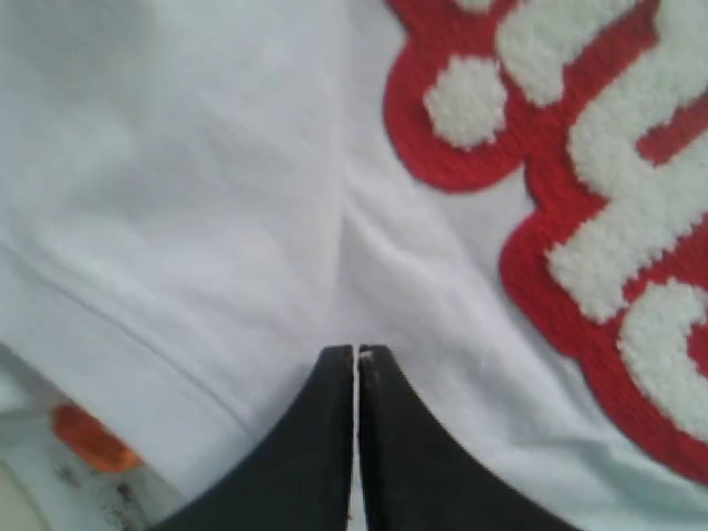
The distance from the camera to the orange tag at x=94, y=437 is 15 centimetres.
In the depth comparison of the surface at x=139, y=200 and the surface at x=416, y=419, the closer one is the surface at x=416, y=419.
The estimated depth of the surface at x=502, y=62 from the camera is 13 centimetres.
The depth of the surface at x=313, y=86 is 14 centimetres.
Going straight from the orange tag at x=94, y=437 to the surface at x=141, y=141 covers 8 centimetres.
